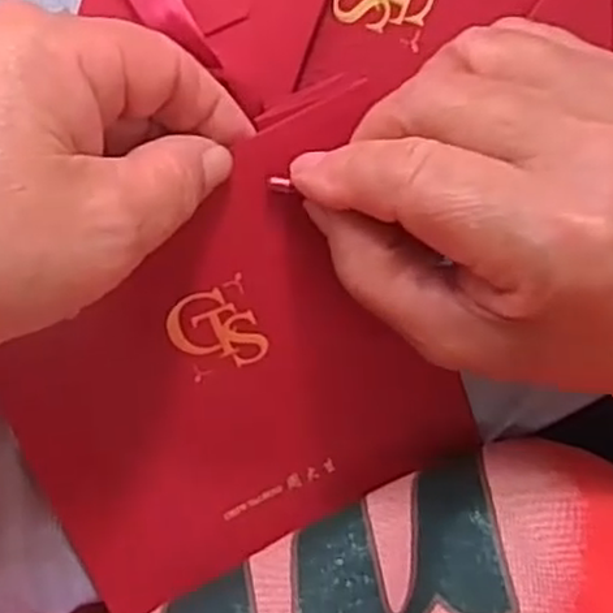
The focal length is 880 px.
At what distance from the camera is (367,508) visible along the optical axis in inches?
11.30

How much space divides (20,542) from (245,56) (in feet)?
0.553

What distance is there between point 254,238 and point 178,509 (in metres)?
0.097

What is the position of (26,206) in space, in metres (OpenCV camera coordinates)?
(-0.058, -0.021, 0.177)

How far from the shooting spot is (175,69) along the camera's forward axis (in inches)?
8.52

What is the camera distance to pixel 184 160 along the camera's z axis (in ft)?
0.711

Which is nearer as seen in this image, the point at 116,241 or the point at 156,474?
the point at 116,241

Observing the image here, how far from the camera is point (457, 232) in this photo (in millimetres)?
203

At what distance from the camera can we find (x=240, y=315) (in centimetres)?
26.4

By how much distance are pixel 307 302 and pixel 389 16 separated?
3.70 inches

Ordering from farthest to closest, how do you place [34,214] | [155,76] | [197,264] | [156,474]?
[156,474] > [197,264] > [155,76] > [34,214]

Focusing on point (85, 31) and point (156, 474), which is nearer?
point (85, 31)

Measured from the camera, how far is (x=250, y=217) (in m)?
0.251

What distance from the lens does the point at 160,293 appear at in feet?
0.836

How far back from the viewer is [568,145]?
20.1cm

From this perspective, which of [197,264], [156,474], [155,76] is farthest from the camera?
[156,474]

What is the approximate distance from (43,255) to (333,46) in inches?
5.32

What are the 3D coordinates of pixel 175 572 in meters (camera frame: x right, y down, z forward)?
(-0.044, 0.089, 0.291)

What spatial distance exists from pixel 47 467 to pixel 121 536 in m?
0.035

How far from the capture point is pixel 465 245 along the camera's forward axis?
0.669ft

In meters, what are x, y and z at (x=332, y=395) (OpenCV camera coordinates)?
(0.008, 0.029, 0.288)

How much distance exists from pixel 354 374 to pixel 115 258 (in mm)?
116

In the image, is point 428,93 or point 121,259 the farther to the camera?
point 428,93
